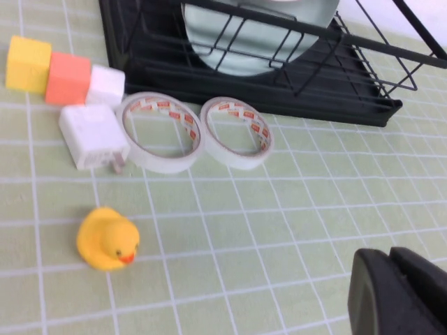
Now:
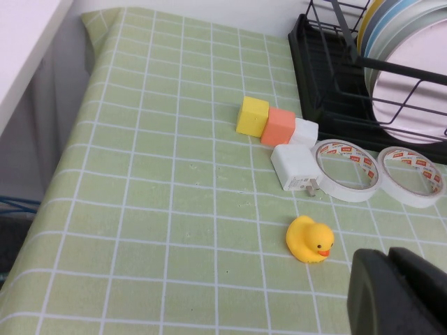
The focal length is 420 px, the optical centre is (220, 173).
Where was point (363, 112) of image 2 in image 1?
[184, 56]
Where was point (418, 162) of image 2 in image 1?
[245, 114]
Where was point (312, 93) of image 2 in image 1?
[118, 30]
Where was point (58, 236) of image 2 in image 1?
out of view
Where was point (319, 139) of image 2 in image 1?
[128, 93]
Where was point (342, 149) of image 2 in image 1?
[158, 104]
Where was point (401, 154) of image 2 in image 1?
[228, 106]
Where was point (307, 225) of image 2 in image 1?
[104, 224]
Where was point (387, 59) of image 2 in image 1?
out of view
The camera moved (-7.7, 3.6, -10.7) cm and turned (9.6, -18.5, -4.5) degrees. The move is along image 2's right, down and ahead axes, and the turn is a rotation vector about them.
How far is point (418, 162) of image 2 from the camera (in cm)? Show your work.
Match in image 1: (245, 114)
Lens distortion: small
With the camera's turn undone = (245, 114) rotated by (-9.6, 18.5, 4.5) degrees = (390, 191)
Parallax in y = 191 − 162 = 29 px
Pixels from centre = 191 − 173 = 18 px
Depth = (focal length × move down − pixels from centre × move ahead) / parallax = (420 × 3.6 − 18 × (-10.7)) / 29 = (1512 − (-192.6)) / 29 = 1704.6 / 29 = 58.8 cm
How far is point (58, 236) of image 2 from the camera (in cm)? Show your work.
Match in image 1: out of view, so can't triangulate
Depth ≈ 39.1 cm
